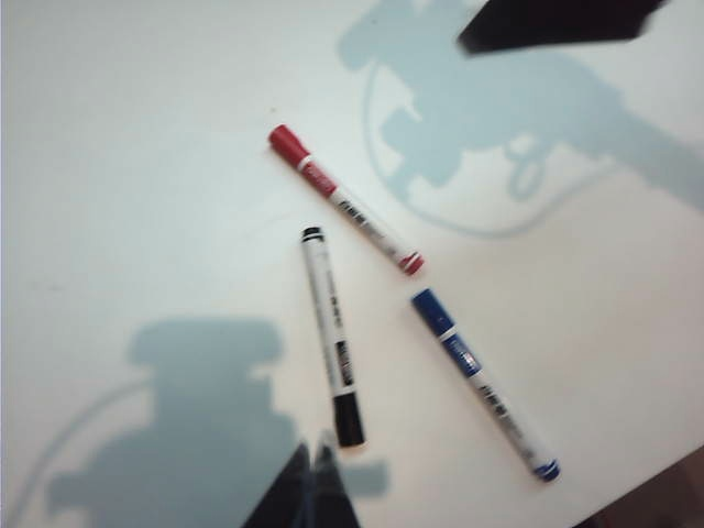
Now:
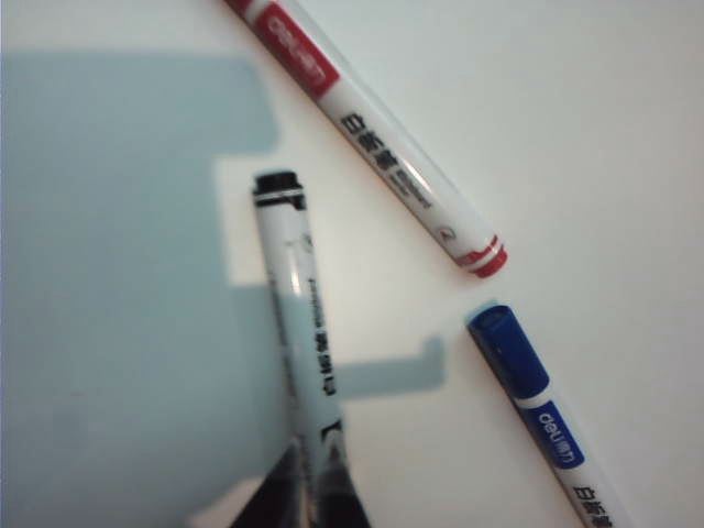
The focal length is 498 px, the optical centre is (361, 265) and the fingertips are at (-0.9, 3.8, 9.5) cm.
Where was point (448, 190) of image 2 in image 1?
[390, 230]
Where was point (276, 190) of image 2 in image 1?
[311, 233]
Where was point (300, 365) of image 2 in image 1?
[324, 312]
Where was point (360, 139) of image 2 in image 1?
[348, 211]
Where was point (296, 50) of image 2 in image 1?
[318, 178]
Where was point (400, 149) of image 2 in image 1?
[366, 213]
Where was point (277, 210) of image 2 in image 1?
[312, 241]
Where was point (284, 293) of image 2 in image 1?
[316, 278]
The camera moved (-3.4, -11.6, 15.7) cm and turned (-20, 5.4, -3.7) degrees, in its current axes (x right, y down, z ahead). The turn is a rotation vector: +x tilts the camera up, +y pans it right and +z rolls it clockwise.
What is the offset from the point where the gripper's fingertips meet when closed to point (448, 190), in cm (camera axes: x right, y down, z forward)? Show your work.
Same point in image 1: (390, 230)
Lens distortion: small
With the camera's turn undone = (390, 230) rotated by (20, -5.4, 3.7) degrees = (351, 44)
Shift in y = 44 - 190 = -146 px
Pixels from centre = 44 - 265 = -221 px
Depth = (focal length · move down - pixels from centre · move ahead) / shift = (498 · (-11.6) - (-221) · 15.7) / (-146) = (-5776.8 - (-3469.7)) / (-146) = -2307.1 / (-146) = 15.8 cm
Right of the camera = (x - centre x) · depth / focal length = (448 - 361) · 15.8 / 498 = 2.8 cm
Down from the camera = (y - centre y) · depth / focal length = (190 - 265) · 15.8 / 498 = -2.4 cm
Offset = (right, down, depth) - fingertips = (2.8, -2.4, 15.8) - (-0.9, 3.8, 9.5) = (3.7, -6.2, 6.3) cm
Between the fingers? no
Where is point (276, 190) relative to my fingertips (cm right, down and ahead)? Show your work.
Same point in image 1: (311, 233)
Lens distortion: small
With the camera's turn undone = (311, 233) rotated by (20, -5.4, 3.7) degrees = (264, 39)
Shift in y = 39 - 190 = -151 px
Pixels from centre = 39 - 265 = -226 px
Depth = (focal length · move down - pixels from centre · move ahead) / shift = (498 · (-11.6) - (-226) · 15.7) / (-151) = (-5776.8 - (-3548.2)) / (-151) = -2228.6 / (-151) = 14.8 cm
Right of the camera = (x - centre x) · depth / focal length = (276 - 361) · 14.8 / 498 = -2.5 cm
Down from the camera = (y - centre y) · depth / focal length = (190 - 265) · 14.8 / 498 = -2.2 cm
Offset = (right, down, depth) - fingertips = (-2.5, -2.2, 14.8) - (-0.9, 3.8, 9.5) = (-1.6, -6.0, 5.3) cm
Between the fingers? no
